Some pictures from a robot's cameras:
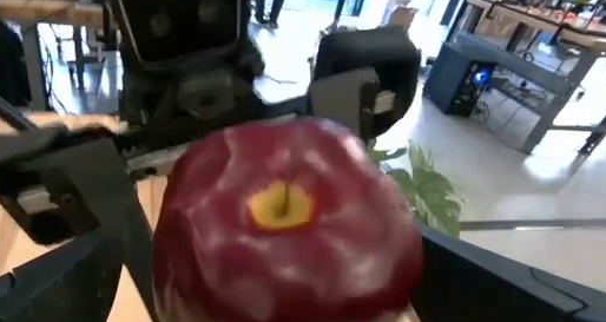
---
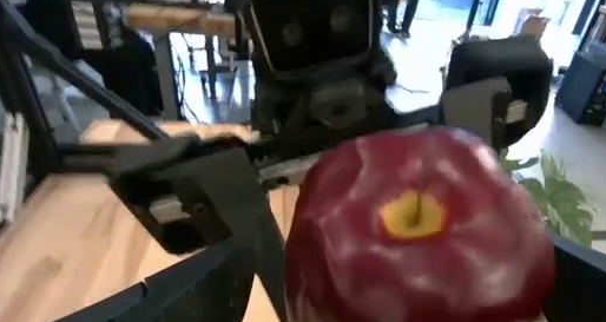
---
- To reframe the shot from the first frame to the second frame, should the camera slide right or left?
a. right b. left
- b
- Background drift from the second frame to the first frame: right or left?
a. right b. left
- b
